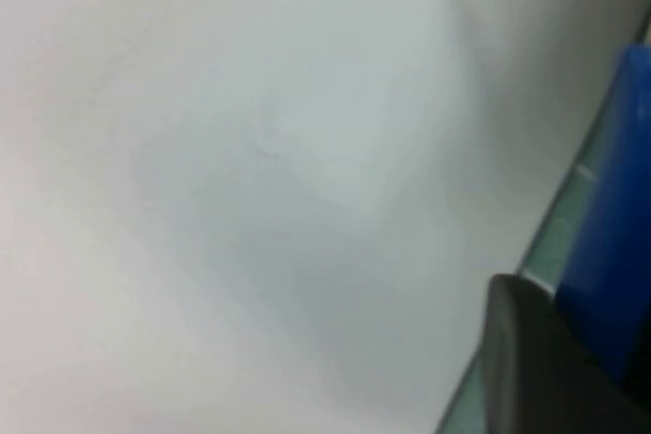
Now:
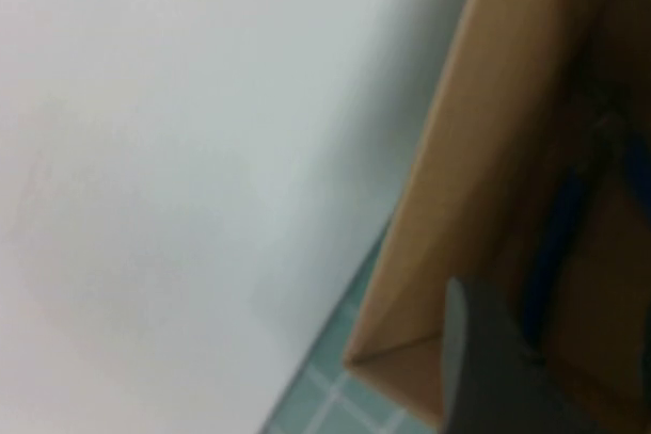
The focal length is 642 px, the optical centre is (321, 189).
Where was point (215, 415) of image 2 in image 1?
out of view
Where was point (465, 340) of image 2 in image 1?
on the gripper
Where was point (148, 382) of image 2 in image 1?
out of view
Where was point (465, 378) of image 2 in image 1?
on the gripper
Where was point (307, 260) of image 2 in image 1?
[413, 296]
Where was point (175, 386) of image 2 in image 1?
out of view
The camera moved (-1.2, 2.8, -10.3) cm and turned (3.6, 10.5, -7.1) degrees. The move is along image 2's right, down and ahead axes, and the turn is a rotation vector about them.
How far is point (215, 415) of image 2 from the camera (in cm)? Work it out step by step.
In image 1: out of view, so can't triangulate
Depth by eye ≈ 41.7 cm
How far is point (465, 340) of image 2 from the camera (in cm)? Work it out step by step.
In image 1: it moves with the camera, so can't triangulate
Depth by eye ≈ 8.3 cm
